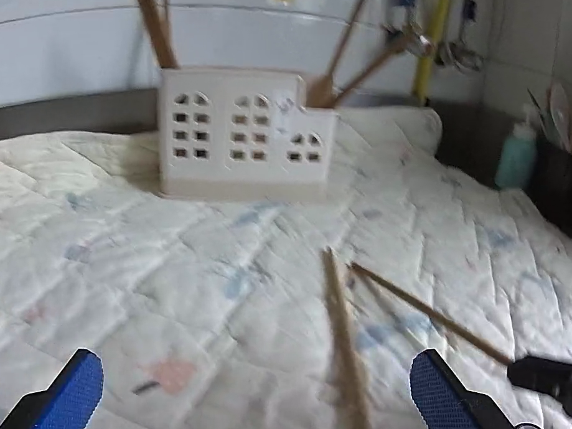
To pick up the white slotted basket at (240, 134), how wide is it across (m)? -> 0.189 metres
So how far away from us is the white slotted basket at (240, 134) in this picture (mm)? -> 392 millimetres
